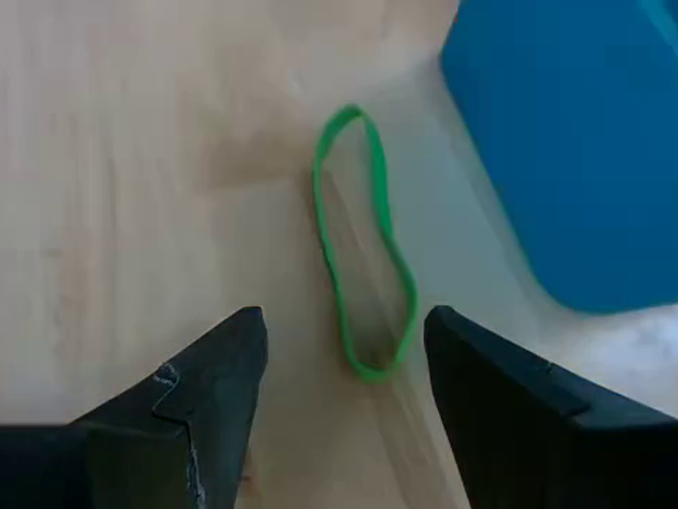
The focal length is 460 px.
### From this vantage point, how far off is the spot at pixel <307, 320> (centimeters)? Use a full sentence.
The spot at pixel <307, 320> sits 12.0 centimeters from the camera.

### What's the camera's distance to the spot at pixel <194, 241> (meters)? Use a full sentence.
The spot at pixel <194, 241> lies at roughly 0.119 meters from the camera.

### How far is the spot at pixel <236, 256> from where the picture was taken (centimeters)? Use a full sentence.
The distance from the camera to the spot at pixel <236, 256> is 12.1 centimeters.

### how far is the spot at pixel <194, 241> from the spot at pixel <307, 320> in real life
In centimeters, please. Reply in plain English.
Straight-line distance, the spot at pixel <307, 320> to the spot at pixel <194, 241>: 3.6 centimeters.

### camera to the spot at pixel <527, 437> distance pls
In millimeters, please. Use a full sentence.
The spot at pixel <527, 437> has a depth from the camera of 69 millimeters.

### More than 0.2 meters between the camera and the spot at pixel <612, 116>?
No.

